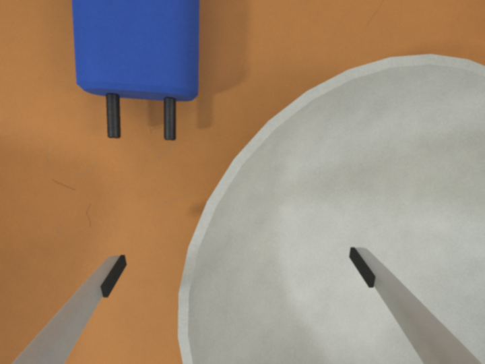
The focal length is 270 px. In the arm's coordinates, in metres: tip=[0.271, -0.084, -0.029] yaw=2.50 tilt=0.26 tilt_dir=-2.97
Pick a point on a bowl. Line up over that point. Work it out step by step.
Bowl: pixel (332, 194)
Spot straight below the gripper: (231, 240)
Gap right in the image ≈ 0.050 m
Gap up in the image ≈ 0.011 m
Image right, in the arm's axes = (cos(yaw), sin(yaw)) = (cos(2.50), sin(2.50)) = (-0.801, 0.598)
Image up, in the arm's axes = (-sin(yaw), cos(yaw)) = (-0.598, -0.801)
Move = gap right · image right + gap up · image up = 0.050 · (-0.801, 0.598) + 0.011 · (-0.598, -0.801) = (-0.047, 0.021) m
Target = tip + move = (0.271, -0.084) + (-0.047, 0.021) = (0.224, -0.063) m
Length of the move = √((-0.047)² + 0.021²) = 0.051 m
Lined up to begin with (within 0.02 m)? 0.051 ≥ 0.02, so no
